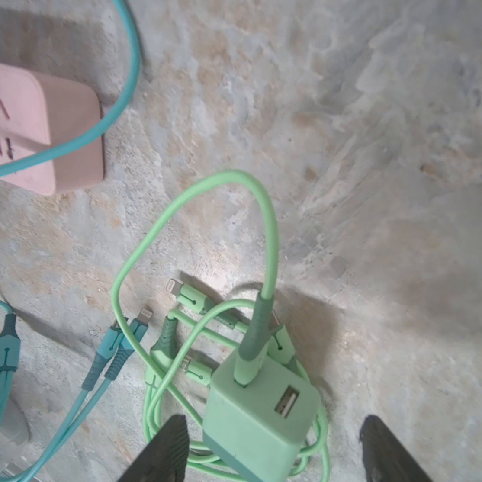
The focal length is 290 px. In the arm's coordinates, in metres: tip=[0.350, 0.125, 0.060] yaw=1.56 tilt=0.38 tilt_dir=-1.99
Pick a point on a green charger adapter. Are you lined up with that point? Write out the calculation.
Green charger adapter: at (260, 416)
Where the gripper would land: (293, 382)
Offset right in the picture ≈ -0.008 m
Offset up in the picture ≈ -0.005 m
Picture right, in the arm's axes = (cos(yaw), sin(yaw)) = (cos(1.56), sin(1.56)) = (0.011, 1.000)
Picture up, in the arm's axes = (-sin(yaw), cos(yaw)) = (-1.000, 0.011)
Move = offset right × picture right + offset up × picture up = -0.008 × (0.011, 1.000) + (-0.005) × (-1.000, 0.011) = (0.005, -0.008) m
Goal = tip + move = (0.350, 0.125) + (0.005, -0.008) = (0.355, 0.117) m
Length of the move = √(0.005² + (-0.008)²) = 0.009 m
Lined up (within 0.02 m)? 0.009 < 0.02, so yes
